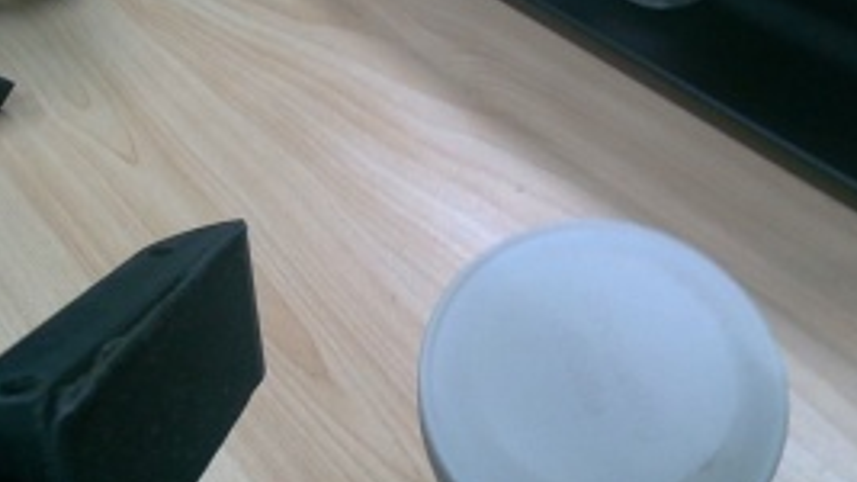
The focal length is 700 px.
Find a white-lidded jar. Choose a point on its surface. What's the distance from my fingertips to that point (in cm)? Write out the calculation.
Where the fingertips would meet: at (577, 234), depth ≈ 11.2 cm
White-lidded jar: at (605, 377), depth ≈ 11.7 cm
Forward = object depth - fingertip depth = 11.7 - 11.2 = 0.5 cm
Right of the fingertips ≈ 0.5 cm
Down from the fingertips ≈ 2.4 cm
Total distance = sqrt(forward^2 + right^2 + down^2) = sqrt(0.5^2 + 0.5^2 + 2.4^2) = 2.5 cm
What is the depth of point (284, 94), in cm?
35.1
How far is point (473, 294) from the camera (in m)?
0.126
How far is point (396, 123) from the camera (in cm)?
34.2
